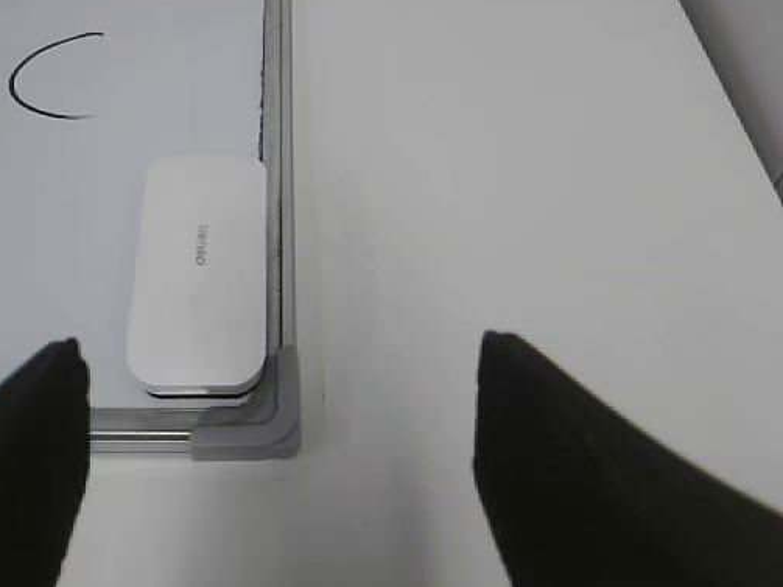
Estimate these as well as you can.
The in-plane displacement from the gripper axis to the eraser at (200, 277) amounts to 3.4cm left and 9.4cm down.
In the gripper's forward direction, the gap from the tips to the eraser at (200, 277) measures 21.4cm.
